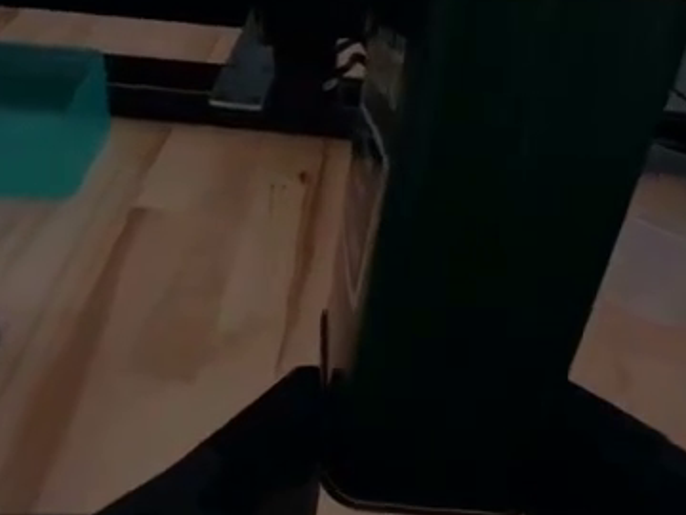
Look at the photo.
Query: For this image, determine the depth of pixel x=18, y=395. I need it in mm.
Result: around 376 mm
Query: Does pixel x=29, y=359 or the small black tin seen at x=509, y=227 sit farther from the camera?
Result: pixel x=29, y=359
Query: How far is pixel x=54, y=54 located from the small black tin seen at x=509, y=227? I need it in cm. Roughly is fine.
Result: around 57 cm
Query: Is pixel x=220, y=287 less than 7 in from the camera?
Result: no
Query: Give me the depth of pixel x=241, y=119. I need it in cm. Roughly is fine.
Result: around 57 cm
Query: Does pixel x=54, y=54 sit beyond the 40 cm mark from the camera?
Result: yes
